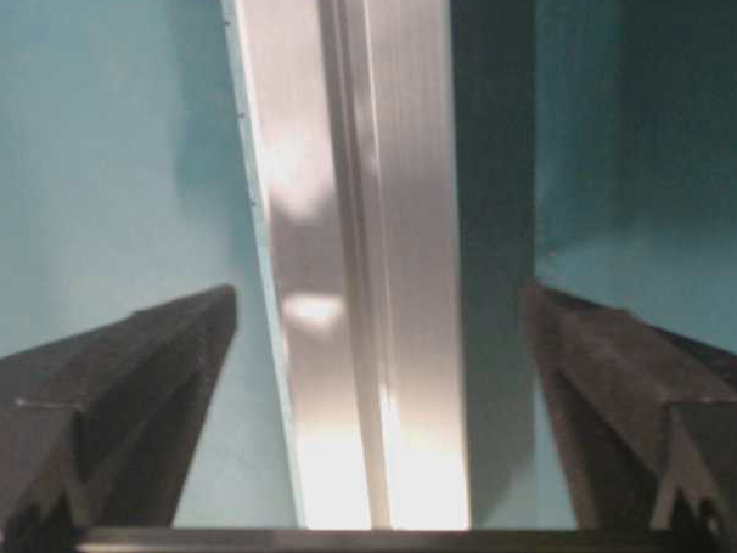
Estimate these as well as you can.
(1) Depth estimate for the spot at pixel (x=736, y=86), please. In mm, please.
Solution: about 165 mm
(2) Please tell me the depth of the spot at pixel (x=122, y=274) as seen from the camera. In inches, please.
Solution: about 7.2 in
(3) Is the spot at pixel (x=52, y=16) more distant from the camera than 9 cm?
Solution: yep
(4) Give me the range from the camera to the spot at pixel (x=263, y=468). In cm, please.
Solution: about 20.2 cm
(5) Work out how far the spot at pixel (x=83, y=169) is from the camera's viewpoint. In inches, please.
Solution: about 6.8 in
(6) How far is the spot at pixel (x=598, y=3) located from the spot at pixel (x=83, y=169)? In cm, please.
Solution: about 11.4 cm
